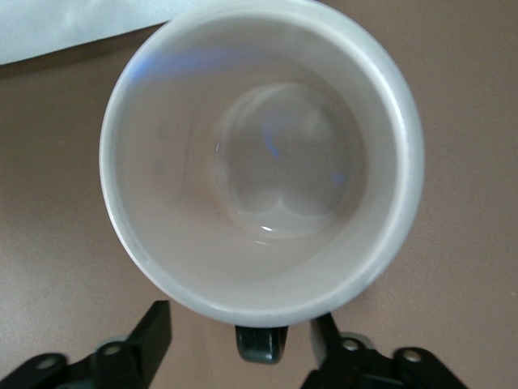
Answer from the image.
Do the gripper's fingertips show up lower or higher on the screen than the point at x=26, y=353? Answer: higher
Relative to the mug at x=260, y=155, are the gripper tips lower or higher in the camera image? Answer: lower
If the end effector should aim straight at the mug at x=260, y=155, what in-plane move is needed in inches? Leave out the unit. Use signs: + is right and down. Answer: [0.4, -3.2]
